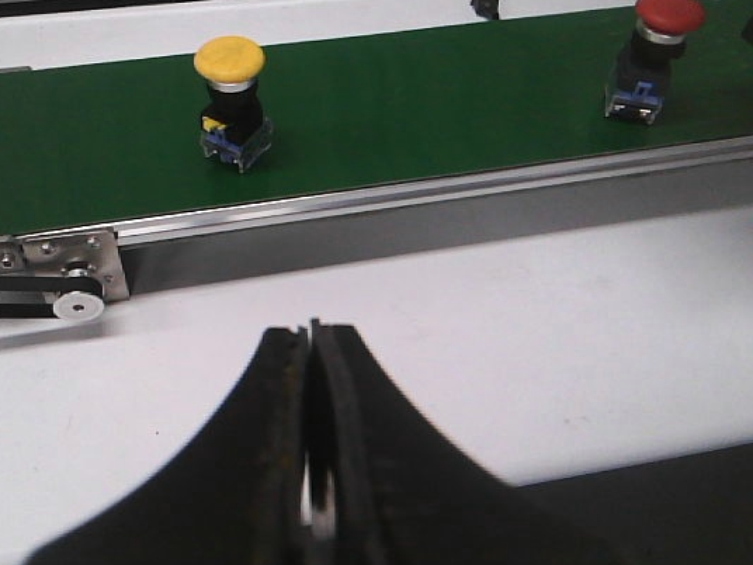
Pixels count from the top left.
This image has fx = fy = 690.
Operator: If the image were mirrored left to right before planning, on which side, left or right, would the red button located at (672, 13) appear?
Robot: left
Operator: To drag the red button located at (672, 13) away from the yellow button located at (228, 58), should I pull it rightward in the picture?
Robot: yes
